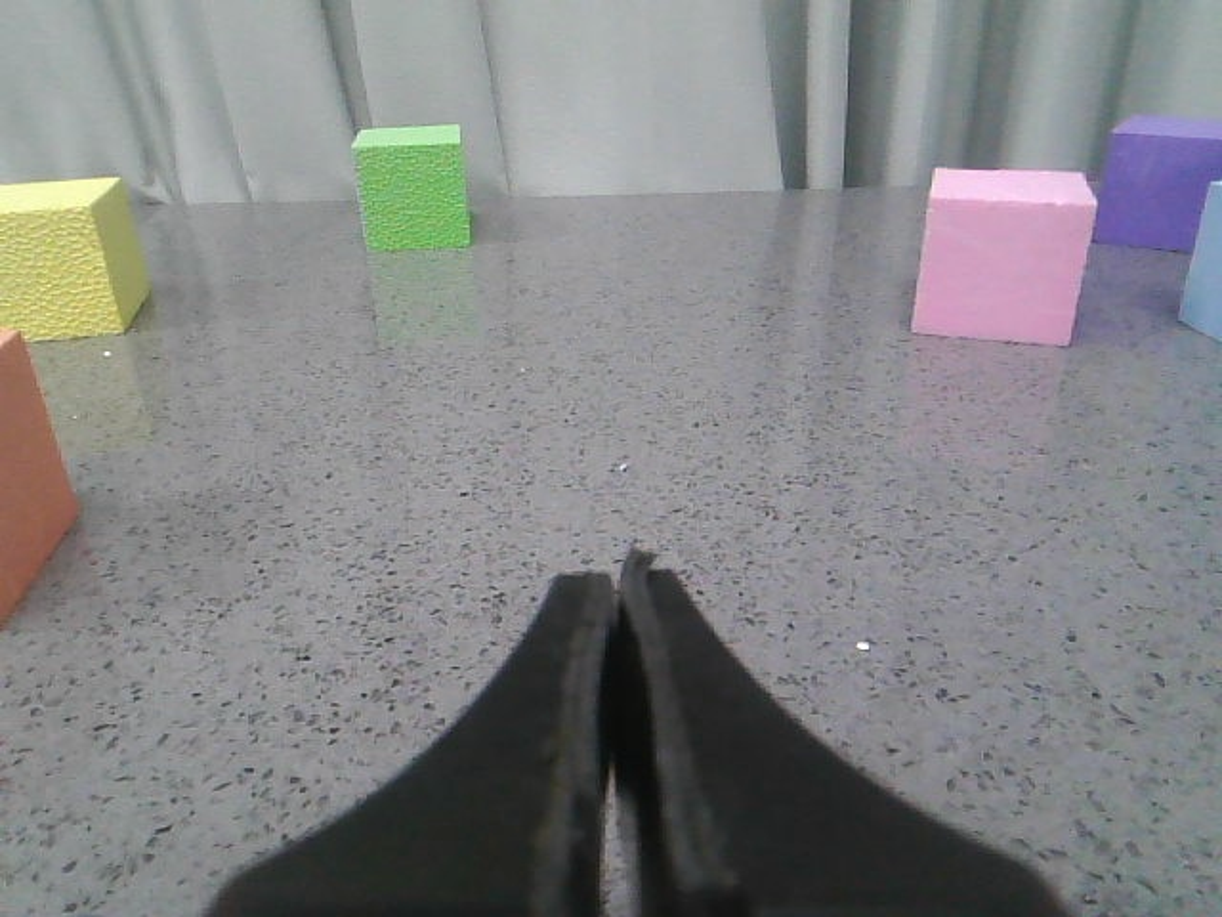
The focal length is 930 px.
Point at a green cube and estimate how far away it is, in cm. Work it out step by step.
Location: (413, 188)
Opposite edges: (358, 192), (467, 185)
Apparent size = √((467 − 358)² + (192 − 185)²) = 109 px
Physical size ≈ 6.1 cm
Depth = focal length × physical size / apparent size = 930 × 6.1 / 109 = 52.0 cm
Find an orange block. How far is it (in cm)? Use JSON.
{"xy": [29, 470], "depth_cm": 26.8}
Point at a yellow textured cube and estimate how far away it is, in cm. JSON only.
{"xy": [65, 260], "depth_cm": 41.9}
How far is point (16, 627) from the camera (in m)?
0.245
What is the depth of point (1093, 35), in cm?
63.8
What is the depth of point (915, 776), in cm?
19.2
